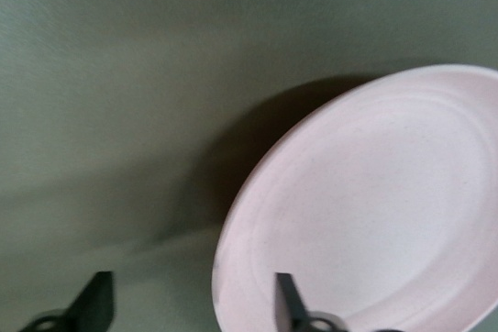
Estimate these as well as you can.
[request] Along the approach vector, what's the offset from the TCP to the pink plate at <376, 203>?
[reply] approx. 38 millimetres
[request] Sighting down the gripper, is the pink plate at <376, 203> within 50 millimetres of that line? Reply YES or NO.
[reply] NO
